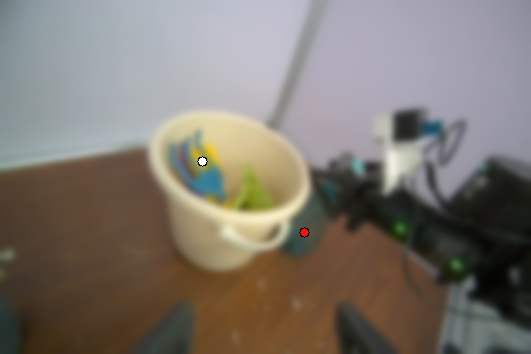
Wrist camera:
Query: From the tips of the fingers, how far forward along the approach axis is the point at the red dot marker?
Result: Counting only the direction the gripper points, the point at the red dot marker is ahead of the jaw tips by 23.2 cm.
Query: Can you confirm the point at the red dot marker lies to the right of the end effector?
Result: yes
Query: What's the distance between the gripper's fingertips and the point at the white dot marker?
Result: Right now, the point at the white dot marker is 25.7 cm from the gripper tips.
